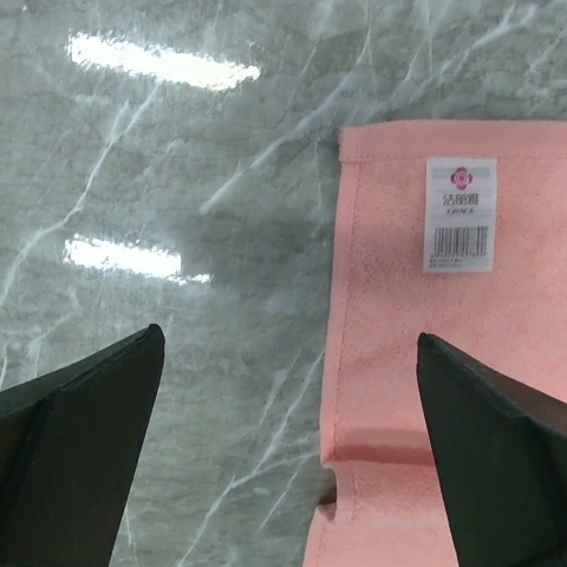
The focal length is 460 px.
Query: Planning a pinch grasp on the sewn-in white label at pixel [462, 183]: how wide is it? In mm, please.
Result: 32
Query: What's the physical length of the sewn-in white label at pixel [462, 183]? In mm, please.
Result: 50
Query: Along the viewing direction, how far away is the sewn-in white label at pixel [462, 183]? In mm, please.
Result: 198
